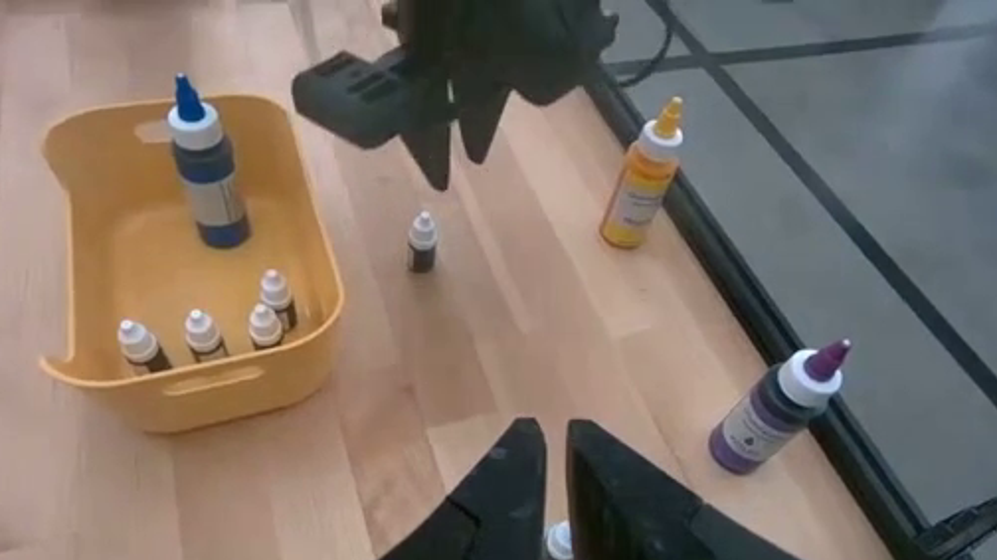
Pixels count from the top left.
Is it accurate to tell a viewer of this photo that the taller blue-capped bottle at <210, 167> sits on the left side of the orange squeeze bottle at <645, 181>? -> yes
Which of the taller blue-capped bottle at <210, 167> or the orange squeeze bottle at <645, 181> does not have the other one to its left, from the camera's view? -> the taller blue-capped bottle
